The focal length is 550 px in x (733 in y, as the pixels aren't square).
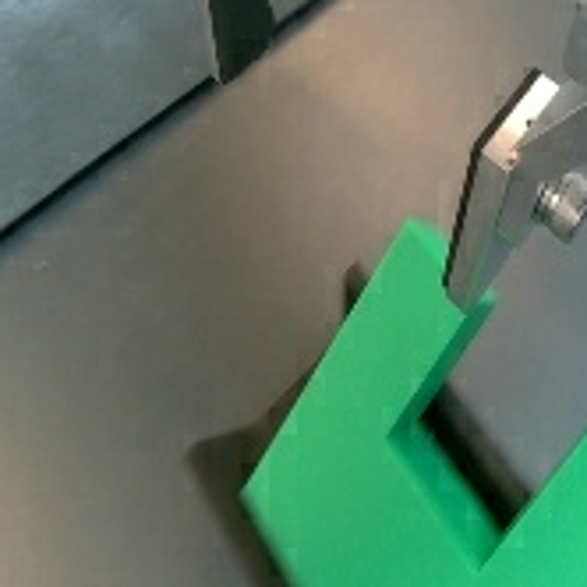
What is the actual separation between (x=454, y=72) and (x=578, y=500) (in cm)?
22.6

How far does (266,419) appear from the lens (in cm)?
24.6

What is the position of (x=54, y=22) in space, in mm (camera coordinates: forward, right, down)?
(289, -125, -107)

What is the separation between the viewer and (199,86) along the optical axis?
1.079ft

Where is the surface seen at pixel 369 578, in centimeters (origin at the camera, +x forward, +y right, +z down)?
(18.2, 2.5, 7.0)

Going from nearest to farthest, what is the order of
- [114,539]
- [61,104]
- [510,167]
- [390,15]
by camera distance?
1. [510,167]
2. [114,539]
3. [61,104]
4. [390,15]

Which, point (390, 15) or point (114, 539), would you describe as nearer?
point (114, 539)

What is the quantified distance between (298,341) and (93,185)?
0.442ft

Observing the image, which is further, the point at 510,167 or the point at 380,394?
the point at 380,394

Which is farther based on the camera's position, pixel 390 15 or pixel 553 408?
pixel 390 15

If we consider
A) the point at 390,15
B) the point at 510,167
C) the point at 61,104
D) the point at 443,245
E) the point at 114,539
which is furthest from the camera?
the point at 390,15

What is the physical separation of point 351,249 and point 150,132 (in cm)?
12.9

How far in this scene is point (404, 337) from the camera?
176 millimetres

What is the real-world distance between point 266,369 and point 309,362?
20 millimetres

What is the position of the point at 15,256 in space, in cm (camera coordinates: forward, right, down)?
(29.2, -14.5, -1.5)

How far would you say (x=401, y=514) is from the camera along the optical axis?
0.176 m

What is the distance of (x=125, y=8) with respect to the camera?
0.302 metres

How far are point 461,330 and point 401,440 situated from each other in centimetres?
3.5

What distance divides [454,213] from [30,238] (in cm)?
22.4

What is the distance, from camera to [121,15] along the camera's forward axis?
0.990ft

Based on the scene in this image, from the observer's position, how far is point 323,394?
19.2 cm

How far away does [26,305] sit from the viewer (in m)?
0.281

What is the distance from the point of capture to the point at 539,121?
103 millimetres
